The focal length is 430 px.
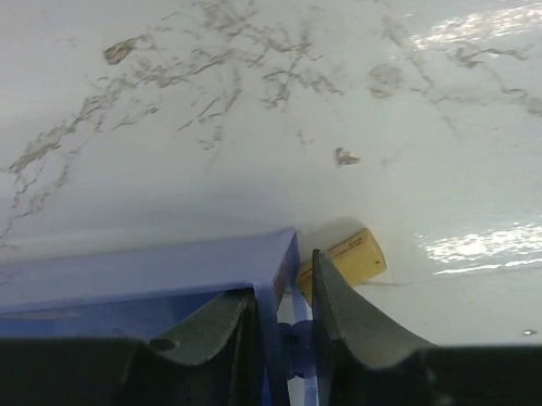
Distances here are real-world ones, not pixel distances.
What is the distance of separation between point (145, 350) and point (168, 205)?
0.153m

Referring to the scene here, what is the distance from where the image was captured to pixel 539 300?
6.38 inches

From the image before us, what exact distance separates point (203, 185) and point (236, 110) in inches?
1.32

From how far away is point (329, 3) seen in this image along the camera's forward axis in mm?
158

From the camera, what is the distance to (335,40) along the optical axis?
16.0 cm

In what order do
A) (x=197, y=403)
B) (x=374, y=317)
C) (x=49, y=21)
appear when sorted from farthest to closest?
(x=49, y=21) → (x=374, y=317) → (x=197, y=403)

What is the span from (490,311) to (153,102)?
161 mm

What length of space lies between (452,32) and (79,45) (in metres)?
0.146

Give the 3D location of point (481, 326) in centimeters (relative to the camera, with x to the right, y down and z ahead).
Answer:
(8.6, 5.0, 16.8)

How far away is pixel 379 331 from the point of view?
0.079 metres

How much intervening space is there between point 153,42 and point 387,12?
0.091m

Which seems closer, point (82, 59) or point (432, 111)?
point (432, 111)

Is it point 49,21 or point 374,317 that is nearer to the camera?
point 374,317

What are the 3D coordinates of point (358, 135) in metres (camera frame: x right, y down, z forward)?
(0.034, -0.026, 0.164)

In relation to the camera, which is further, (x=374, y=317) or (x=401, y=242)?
(x=401, y=242)

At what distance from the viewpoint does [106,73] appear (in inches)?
7.02

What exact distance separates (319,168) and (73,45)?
113 mm

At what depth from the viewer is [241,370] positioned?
61 mm

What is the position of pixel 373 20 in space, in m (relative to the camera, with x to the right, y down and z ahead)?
(0.038, -0.068, 0.156)

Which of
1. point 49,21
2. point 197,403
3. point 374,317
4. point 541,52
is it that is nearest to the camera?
point 197,403

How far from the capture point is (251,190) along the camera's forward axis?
0.175 m

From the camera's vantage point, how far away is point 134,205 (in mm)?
186

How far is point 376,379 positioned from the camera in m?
0.043
